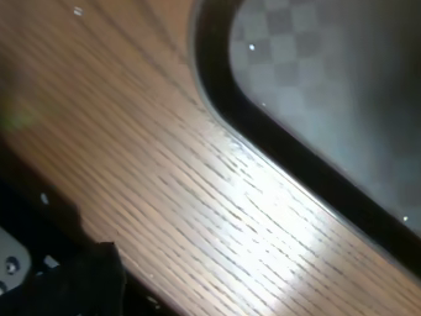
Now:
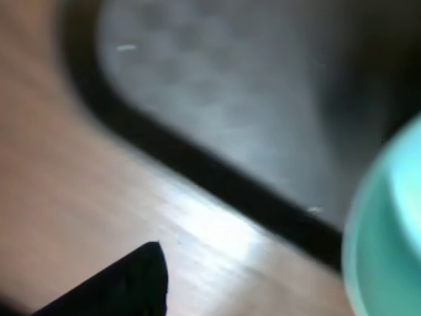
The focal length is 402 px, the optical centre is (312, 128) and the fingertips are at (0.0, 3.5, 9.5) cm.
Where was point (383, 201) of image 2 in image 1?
out of view
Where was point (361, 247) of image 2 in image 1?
out of view
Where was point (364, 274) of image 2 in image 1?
out of view
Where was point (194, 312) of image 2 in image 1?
[272, 297]
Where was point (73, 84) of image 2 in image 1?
[197, 76]
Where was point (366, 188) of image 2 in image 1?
out of view
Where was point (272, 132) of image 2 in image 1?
[372, 139]
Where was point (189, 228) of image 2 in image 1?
[279, 219]
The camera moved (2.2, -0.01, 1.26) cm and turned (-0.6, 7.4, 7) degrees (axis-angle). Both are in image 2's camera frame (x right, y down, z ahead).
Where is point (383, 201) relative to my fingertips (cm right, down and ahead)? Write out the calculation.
Same point in image 1: out of view, so can't triangulate
Depth ≈ 16.8 cm
Right of the camera = (x - centre x) × depth / focal length = (383 - 312) × 16.8 / 402 = 3.0 cm
Down from the camera = (y - centre y) × depth / focal length = (201 - 128) × 16.8 / 402 = 3.1 cm
Offset = (right, down, depth) - fingertips = (3.0, 3.1, 16.8) - (0.0, 3.5, 9.5) = (3.0, -0.4, 7.3) cm
Between the fingers? no
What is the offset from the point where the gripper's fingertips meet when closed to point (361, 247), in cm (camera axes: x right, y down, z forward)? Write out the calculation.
Same point in image 1: out of view, so can't triangulate
Depth ≈ 14.7 cm
Right of the camera = (x - centre x) × depth / focal length = (361 - 312) × 14.7 / 402 = 1.8 cm
Down from the camera = (y - centre y) × depth / focal length = (247 - 128) × 14.7 / 402 = 4.4 cm
Offset = (right, down, depth) - fingertips = (1.8, 4.4, 14.7) - (0.0, 3.5, 9.5) = (1.8, 0.9, 5.2) cm
Between the fingers? no
